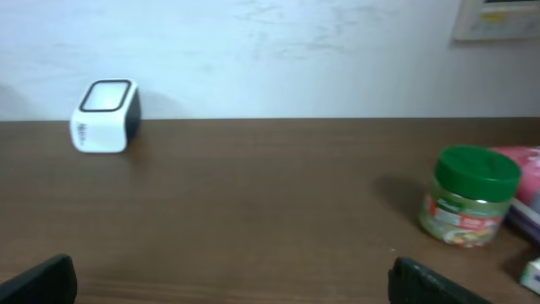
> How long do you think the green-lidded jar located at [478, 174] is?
0.099 m
